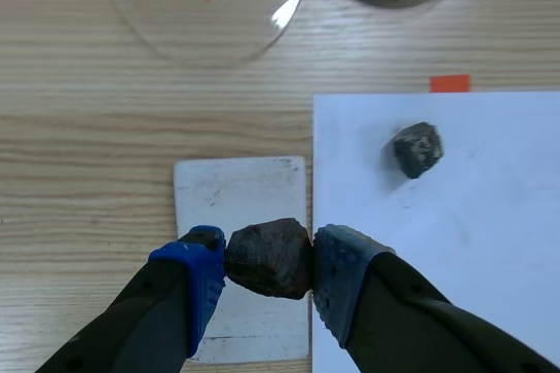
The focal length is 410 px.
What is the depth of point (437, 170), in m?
0.20
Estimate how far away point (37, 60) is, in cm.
19.3
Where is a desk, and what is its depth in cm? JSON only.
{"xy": [27, 199], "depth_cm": 20.3}
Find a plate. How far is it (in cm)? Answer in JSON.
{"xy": [238, 193], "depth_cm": 19.2}
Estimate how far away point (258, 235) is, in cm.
13.4
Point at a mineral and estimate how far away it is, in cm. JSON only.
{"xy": [270, 256], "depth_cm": 13.2}
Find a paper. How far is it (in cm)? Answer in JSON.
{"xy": [478, 199], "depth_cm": 20.7}
